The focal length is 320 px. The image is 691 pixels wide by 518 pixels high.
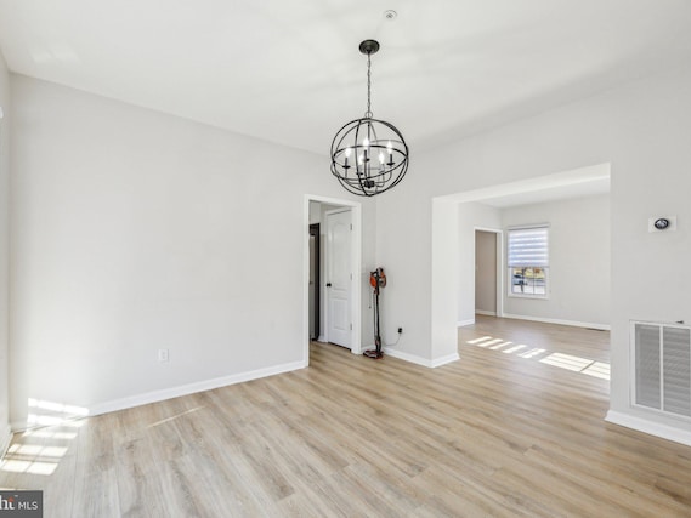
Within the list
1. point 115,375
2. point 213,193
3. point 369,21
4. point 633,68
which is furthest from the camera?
point 213,193

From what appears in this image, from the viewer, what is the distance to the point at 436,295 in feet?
13.8

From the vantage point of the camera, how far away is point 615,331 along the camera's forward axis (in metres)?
2.74

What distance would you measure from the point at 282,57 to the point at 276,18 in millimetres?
361

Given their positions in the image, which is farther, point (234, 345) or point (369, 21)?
point (234, 345)

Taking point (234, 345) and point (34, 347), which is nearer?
point (34, 347)

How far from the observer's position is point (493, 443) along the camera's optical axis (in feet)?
7.77

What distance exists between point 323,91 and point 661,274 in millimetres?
3077

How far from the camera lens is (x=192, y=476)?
2.02 metres

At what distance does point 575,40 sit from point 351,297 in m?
3.62

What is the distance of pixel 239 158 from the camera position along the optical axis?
11.9 ft

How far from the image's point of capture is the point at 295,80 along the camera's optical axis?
2.61m

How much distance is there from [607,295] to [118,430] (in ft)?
25.9

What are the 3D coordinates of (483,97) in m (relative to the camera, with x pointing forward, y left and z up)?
(2.85, -1.23, 1.43)

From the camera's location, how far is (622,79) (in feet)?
8.43

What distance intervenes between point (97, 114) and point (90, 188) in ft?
2.16

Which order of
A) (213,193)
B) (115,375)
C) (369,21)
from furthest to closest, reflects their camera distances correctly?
1. (213,193)
2. (115,375)
3. (369,21)

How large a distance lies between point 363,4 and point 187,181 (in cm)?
234

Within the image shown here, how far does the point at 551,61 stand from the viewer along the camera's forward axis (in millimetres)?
2350

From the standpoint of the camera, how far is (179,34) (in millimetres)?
2114

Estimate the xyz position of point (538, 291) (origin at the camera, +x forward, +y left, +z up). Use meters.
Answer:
(7.37, -4.43, -0.75)

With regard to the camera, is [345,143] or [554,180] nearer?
[554,180]

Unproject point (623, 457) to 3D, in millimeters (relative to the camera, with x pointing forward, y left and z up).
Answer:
(2184, -1894, -1356)
